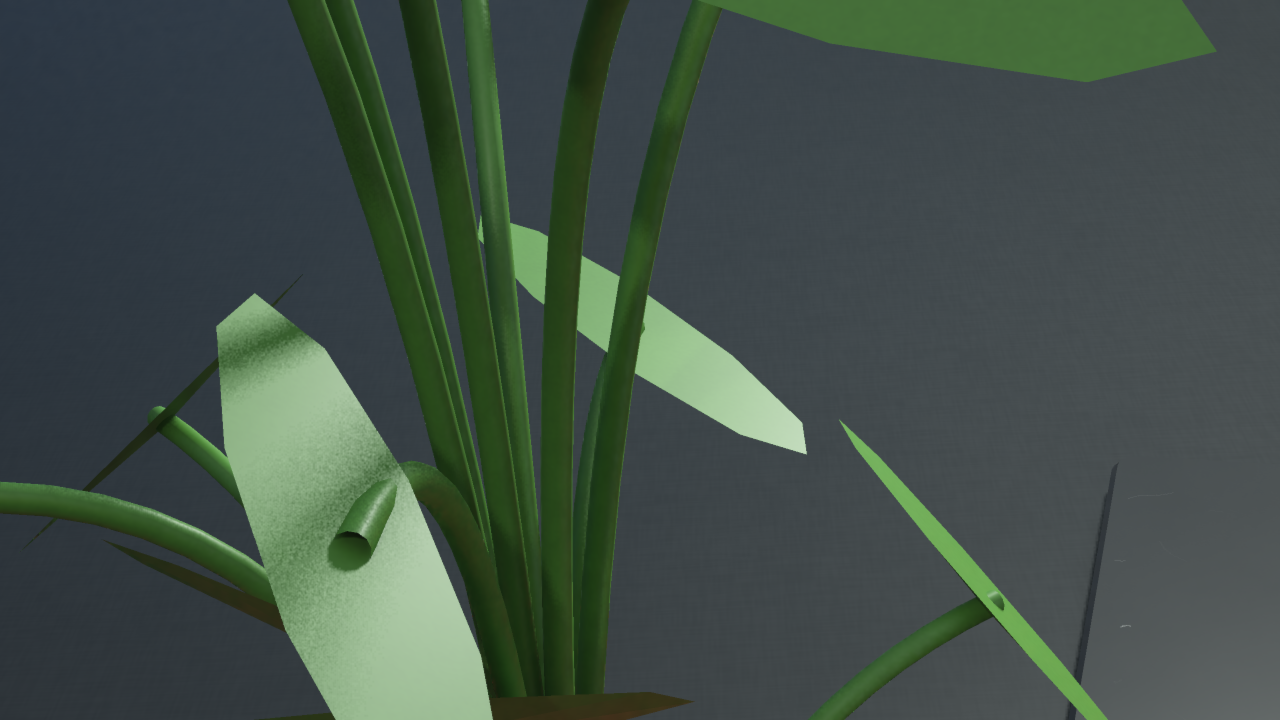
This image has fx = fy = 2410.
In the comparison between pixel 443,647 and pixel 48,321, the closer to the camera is pixel 443,647.
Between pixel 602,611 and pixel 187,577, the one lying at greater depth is pixel 602,611.
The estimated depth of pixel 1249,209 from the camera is 41.8 inches.
